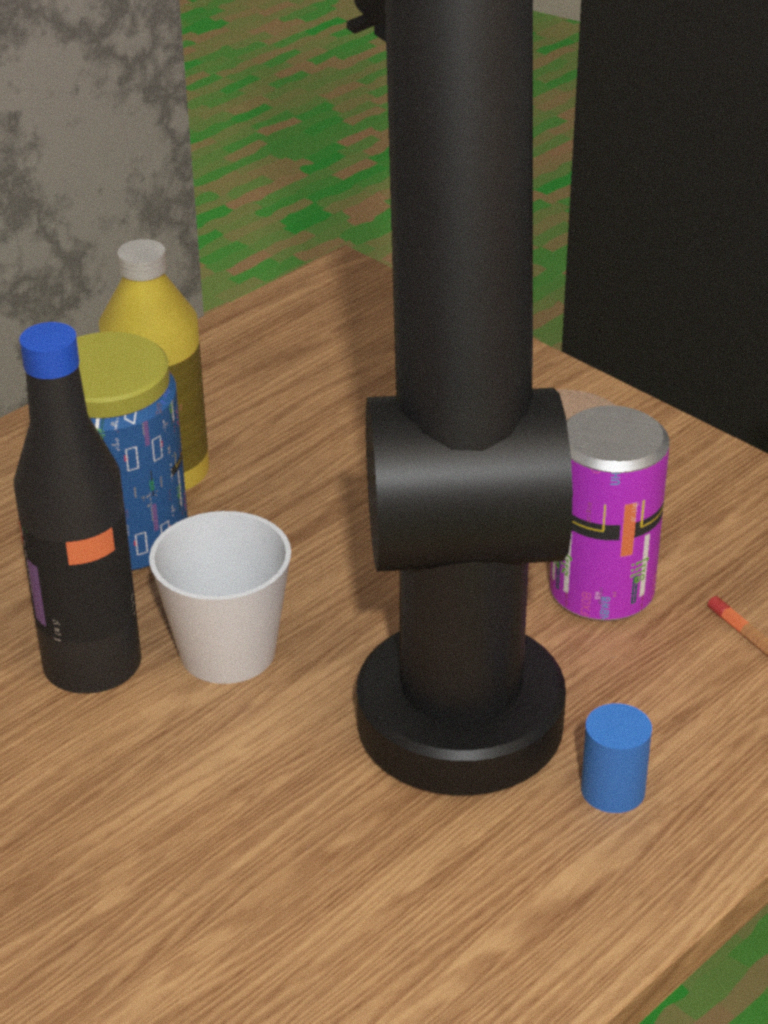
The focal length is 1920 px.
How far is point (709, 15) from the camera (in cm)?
157.7
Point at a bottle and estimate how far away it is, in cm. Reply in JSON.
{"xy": [73, 525], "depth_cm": 106.4}
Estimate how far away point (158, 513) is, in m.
1.209
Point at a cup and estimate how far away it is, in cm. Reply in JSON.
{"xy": [223, 568], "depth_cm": 117.1}
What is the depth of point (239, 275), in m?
2.930
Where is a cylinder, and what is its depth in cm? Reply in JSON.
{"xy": [616, 757], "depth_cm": 103.4}
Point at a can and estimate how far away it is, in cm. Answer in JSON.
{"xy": [613, 513], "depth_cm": 113.2}
